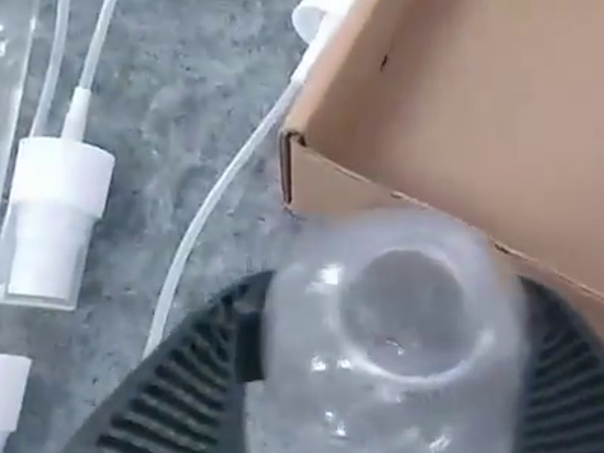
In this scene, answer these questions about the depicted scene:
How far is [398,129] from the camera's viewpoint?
19.9cm

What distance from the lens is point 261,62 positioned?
20.8 cm

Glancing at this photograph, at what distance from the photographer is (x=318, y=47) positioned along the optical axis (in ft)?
0.65

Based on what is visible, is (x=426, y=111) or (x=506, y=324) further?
(x=426, y=111)

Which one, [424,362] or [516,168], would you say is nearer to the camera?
[424,362]

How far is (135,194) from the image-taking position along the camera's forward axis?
0.638 ft

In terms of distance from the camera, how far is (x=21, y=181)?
18.0cm

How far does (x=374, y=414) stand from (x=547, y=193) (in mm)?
109

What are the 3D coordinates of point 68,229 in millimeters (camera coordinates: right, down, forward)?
(-57, 0, 179)

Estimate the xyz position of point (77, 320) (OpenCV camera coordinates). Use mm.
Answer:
(-56, 24, 184)

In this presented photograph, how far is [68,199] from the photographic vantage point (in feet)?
0.58

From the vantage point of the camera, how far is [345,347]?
0.349ft

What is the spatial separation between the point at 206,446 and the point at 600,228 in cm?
14.1

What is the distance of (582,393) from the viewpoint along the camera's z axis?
9.4 centimetres

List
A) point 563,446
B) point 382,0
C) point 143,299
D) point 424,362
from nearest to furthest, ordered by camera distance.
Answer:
point 563,446 < point 424,362 < point 382,0 < point 143,299

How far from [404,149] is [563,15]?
73 mm

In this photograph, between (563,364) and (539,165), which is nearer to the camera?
(563,364)

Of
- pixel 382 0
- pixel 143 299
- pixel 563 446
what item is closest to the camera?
pixel 563 446

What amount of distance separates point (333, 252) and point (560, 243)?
0.10 m

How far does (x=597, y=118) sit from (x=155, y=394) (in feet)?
0.53

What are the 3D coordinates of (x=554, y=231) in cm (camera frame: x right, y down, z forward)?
(7.2, 0.2, 18.9)

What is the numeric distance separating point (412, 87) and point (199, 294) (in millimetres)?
87

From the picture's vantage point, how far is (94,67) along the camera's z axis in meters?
0.21
